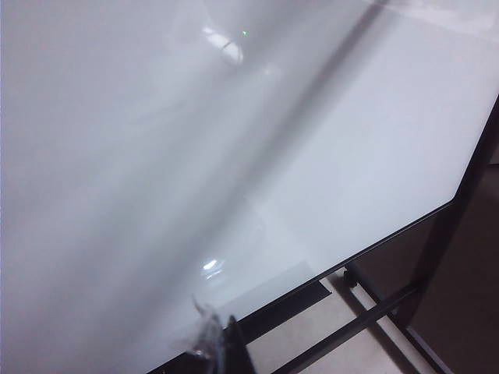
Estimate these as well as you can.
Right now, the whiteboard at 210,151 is 24cm from the gripper tips.
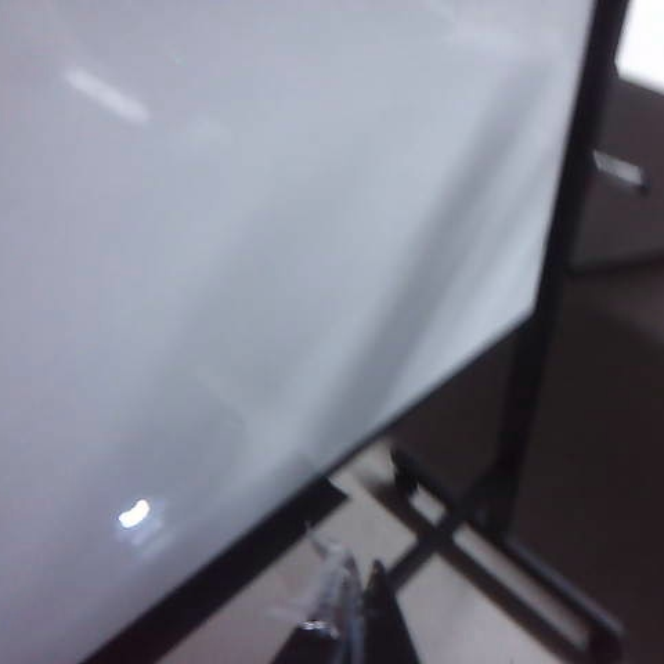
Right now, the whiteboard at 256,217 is 30cm from the gripper tips.
